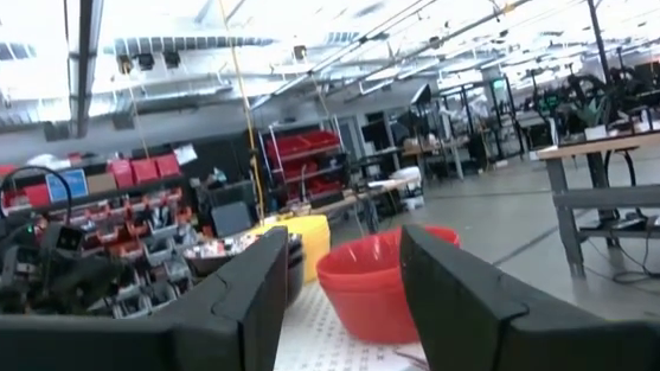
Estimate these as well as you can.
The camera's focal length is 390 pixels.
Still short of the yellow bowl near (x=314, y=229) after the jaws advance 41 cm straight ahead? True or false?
false

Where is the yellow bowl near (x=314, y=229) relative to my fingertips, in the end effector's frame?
right: 0.2 cm / down: 17.4 cm / forward: 32.6 cm

